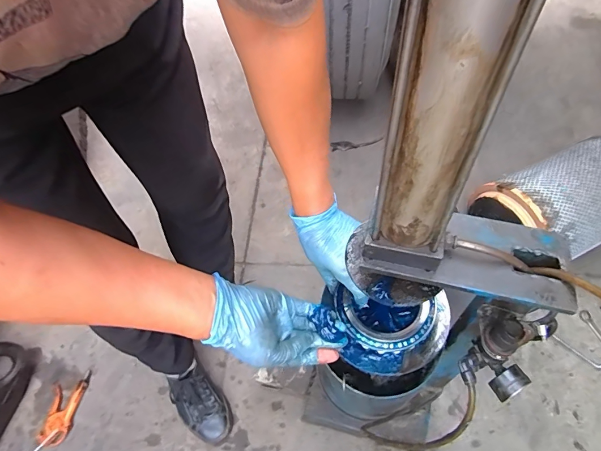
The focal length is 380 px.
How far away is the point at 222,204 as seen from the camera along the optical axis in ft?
2.442

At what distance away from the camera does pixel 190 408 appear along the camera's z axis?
86.1 centimetres

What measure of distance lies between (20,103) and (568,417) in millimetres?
1156

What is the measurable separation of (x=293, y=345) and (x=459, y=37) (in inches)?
13.73

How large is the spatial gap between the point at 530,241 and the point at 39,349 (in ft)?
3.697

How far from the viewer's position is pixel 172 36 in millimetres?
506

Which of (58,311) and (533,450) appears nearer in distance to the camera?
(58,311)

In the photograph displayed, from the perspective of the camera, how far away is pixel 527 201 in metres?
0.845

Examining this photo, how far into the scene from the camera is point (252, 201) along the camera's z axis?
123.7 centimetres

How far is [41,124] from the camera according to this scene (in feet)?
1.591

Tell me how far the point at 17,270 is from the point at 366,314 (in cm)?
39.7

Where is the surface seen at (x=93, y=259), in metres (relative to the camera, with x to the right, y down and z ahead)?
(-0.166, 0.028, 0.324)

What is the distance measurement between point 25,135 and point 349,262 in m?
0.396

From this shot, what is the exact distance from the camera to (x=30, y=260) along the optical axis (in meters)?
0.294

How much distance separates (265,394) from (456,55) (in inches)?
34.78

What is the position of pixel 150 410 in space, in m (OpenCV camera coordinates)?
(-0.344, 0.429, 0.913)

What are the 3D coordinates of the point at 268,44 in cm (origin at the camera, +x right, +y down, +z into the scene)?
(-2.7, -15.5, 32.8)

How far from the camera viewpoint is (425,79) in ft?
0.690

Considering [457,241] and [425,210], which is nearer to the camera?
[425,210]

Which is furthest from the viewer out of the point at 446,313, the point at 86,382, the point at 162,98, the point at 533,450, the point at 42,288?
the point at 86,382

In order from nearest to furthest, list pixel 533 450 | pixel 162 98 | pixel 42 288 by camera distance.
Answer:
pixel 42 288 < pixel 162 98 < pixel 533 450

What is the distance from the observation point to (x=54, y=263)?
0.304 metres

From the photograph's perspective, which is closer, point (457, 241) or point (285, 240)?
point (457, 241)
